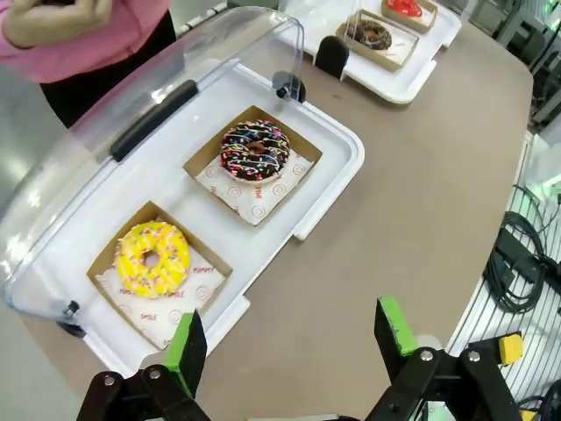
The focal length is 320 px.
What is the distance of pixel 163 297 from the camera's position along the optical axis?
364mm

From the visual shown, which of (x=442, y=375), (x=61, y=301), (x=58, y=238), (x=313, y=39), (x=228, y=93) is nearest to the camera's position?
(x=442, y=375)

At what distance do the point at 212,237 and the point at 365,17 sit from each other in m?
0.553

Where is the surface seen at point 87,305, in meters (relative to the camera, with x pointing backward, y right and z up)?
(-0.344, -0.248, -0.116)

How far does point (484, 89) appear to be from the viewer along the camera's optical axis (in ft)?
1.855

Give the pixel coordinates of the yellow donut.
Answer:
(152, 258)

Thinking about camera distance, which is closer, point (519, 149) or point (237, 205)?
point (237, 205)

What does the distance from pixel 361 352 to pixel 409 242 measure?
166 mm

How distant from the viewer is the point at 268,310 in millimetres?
377

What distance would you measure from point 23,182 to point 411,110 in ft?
1.900

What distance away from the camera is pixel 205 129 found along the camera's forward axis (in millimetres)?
458

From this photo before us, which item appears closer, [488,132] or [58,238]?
[58,238]

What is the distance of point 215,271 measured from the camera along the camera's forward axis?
0.383 m

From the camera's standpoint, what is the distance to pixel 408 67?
53.8cm

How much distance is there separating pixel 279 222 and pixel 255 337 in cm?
14.8

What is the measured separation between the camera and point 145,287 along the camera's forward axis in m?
0.340

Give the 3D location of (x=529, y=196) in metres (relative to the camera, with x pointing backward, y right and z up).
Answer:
(-0.646, 0.653, 0.049)

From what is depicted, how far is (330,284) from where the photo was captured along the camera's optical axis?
1.293ft
